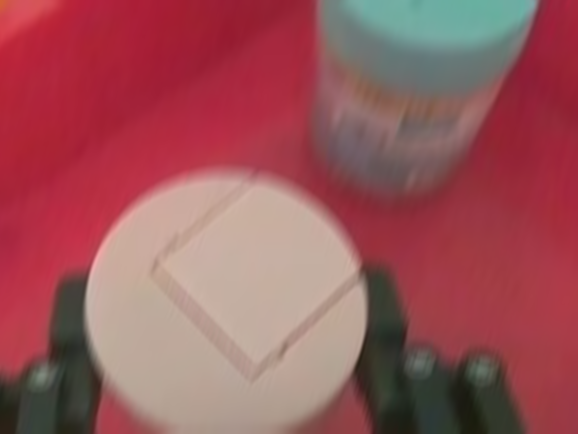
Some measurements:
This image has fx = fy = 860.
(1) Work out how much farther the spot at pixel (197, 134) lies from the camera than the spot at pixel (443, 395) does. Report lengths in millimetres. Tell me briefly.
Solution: Roughly 108 mm.
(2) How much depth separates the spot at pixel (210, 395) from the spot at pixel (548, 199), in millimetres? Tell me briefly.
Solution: Roughly 104 mm farther from the camera.
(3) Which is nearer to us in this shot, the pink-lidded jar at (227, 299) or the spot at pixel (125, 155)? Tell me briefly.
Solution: The pink-lidded jar at (227, 299).
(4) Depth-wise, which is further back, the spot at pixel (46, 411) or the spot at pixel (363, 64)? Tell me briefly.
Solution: Looks like the spot at pixel (363, 64).
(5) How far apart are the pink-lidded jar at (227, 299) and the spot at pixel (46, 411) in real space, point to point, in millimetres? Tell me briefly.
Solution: approx 36 mm
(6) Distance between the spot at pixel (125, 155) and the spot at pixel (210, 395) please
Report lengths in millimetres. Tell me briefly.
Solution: Estimated: 123 mm.
